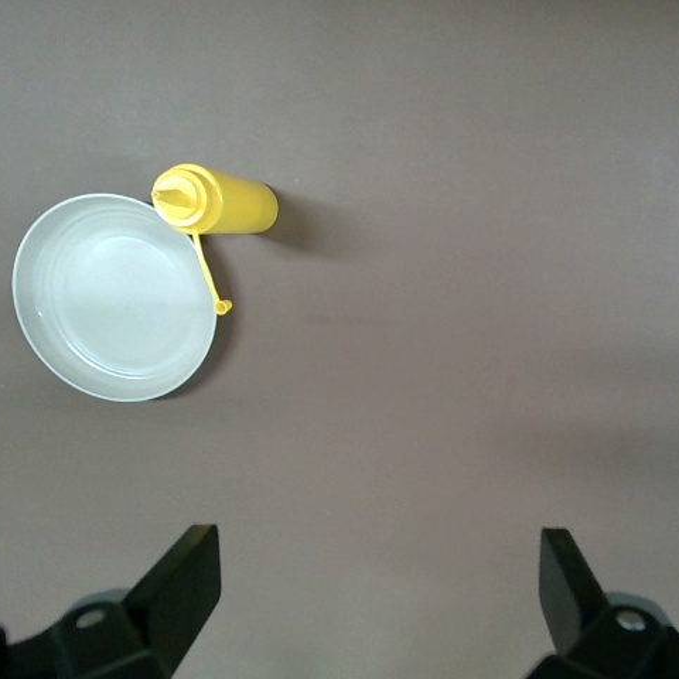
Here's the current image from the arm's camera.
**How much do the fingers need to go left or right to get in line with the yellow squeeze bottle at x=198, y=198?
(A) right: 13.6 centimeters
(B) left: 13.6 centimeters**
(B)

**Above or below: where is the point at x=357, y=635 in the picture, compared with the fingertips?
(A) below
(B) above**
(A)

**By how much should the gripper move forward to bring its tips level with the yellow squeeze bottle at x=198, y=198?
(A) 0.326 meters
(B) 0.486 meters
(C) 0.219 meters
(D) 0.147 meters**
(C)

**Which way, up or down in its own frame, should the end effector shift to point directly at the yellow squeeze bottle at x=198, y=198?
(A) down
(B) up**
(B)

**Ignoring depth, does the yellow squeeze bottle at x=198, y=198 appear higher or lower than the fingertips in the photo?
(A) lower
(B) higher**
(B)

